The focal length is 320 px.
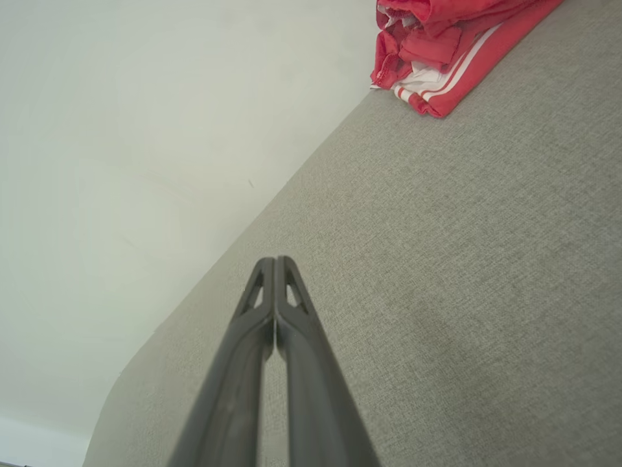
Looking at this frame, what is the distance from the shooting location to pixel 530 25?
0.852ft

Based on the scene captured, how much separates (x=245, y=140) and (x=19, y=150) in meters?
0.409

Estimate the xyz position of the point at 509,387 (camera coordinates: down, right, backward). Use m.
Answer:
(0.070, 0.090, -0.144)

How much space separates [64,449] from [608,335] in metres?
1.433

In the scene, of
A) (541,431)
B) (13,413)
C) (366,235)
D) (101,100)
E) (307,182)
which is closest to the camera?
(541,431)

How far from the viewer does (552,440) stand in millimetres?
125

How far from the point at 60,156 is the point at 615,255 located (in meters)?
0.737

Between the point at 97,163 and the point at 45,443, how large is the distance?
1020 mm

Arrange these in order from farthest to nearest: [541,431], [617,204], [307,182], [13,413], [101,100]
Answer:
[13,413]
[101,100]
[307,182]
[617,204]
[541,431]

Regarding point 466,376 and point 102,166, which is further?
point 102,166

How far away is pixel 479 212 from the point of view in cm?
20.3

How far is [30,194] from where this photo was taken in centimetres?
57.3

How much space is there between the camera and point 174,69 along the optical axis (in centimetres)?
52.9

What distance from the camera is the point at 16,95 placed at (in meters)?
0.497

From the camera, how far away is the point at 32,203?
1.907 feet

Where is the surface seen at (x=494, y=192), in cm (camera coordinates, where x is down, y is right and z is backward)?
(-2.5, 11.1, -20.3)

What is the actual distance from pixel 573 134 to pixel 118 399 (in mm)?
698

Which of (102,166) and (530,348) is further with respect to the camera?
(102,166)

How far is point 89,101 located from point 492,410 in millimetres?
672

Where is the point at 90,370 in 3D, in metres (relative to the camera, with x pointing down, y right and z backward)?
(0.374, -0.607, -0.796)

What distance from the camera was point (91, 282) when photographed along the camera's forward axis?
679mm

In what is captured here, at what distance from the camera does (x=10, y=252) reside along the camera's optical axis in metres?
0.617

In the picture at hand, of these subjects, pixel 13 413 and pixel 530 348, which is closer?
pixel 530 348
